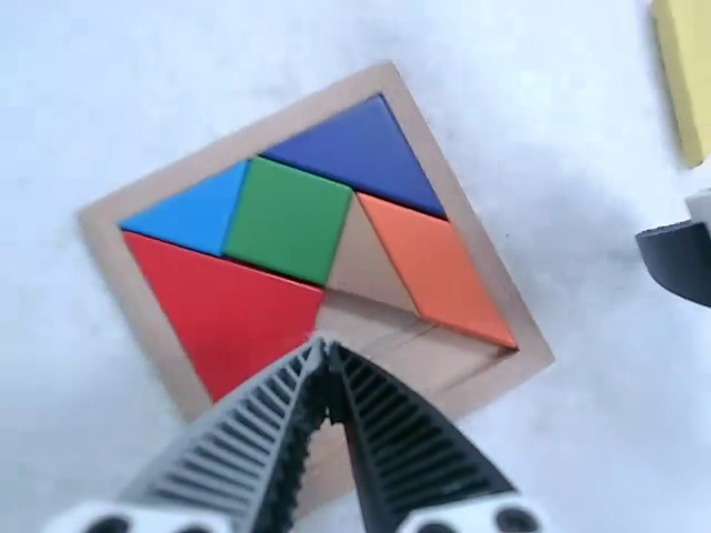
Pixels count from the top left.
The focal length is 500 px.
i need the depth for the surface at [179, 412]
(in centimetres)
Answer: 16.8 cm.
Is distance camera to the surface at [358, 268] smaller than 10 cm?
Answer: No.
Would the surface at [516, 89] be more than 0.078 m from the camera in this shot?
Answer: Yes.
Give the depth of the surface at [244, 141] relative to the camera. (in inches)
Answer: 6.9 in.
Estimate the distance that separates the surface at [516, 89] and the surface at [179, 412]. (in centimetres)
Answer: 16.7 cm.
